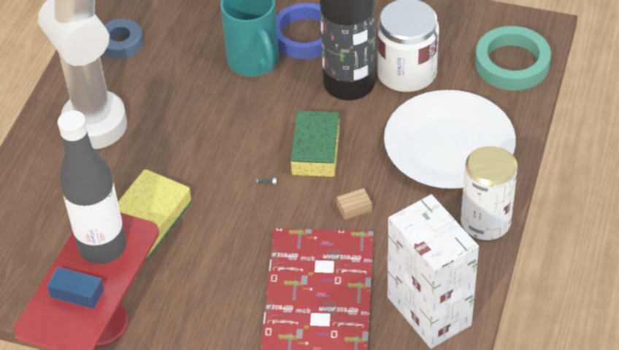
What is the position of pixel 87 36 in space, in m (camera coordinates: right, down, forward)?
(-0.289, -0.181, 1.836)

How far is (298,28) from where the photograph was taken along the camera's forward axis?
2.130 metres

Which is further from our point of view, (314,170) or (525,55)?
(525,55)

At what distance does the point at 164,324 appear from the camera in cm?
179.4

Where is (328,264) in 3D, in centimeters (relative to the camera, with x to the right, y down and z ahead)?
(2.4, 11.6, 183.3)

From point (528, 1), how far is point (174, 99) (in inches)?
54.18

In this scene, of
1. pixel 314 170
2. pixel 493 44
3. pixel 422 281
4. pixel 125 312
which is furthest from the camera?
pixel 493 44

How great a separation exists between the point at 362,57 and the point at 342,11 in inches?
3.81

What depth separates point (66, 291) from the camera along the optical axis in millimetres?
1680

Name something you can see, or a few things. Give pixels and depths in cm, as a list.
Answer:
- block (354,203): 188.5 cm

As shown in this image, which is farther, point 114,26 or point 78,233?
point 114,26

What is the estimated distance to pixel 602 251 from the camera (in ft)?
8.997

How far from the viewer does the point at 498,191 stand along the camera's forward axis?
5.836ft

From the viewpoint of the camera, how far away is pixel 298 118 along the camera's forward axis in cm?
196.6

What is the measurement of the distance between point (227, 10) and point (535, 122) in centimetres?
47.1

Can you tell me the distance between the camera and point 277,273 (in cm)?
182.7

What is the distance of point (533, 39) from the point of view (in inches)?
81.24

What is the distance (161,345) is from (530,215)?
121.4cm
